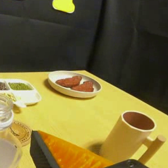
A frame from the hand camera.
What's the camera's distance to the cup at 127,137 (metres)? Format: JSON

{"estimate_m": 0.314}

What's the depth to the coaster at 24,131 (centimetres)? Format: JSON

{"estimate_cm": 35.7}

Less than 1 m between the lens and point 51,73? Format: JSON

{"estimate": true}

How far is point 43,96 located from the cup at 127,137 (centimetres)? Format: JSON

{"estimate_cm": 31.9}

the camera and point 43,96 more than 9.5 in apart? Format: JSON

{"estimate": true}

